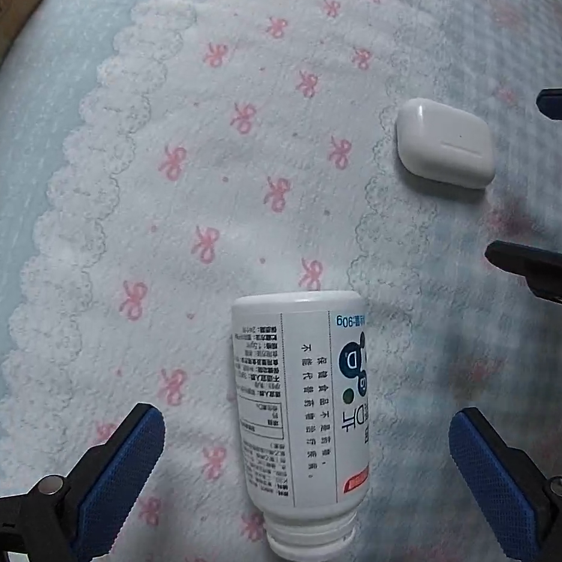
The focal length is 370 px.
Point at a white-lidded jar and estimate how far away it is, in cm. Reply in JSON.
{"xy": [300, 353], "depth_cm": 11.4}
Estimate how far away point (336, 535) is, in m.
0.122
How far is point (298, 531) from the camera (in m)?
0.121
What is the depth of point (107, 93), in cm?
13.2
